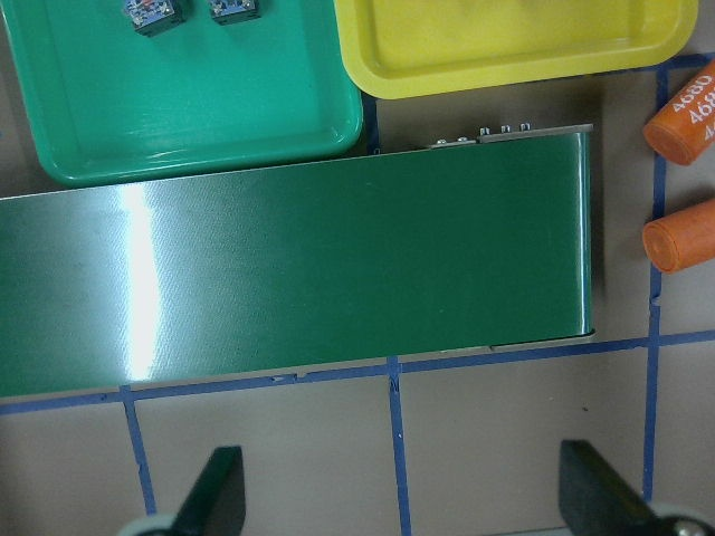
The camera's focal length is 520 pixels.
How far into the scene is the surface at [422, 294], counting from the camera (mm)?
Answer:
~383 mm
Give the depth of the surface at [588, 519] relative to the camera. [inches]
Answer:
~5.0 in
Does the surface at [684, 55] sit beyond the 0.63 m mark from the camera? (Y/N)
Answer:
N
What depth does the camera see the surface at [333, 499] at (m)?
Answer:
~0.506 m
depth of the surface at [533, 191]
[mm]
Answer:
~366 mm
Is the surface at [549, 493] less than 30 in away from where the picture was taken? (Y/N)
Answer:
Y
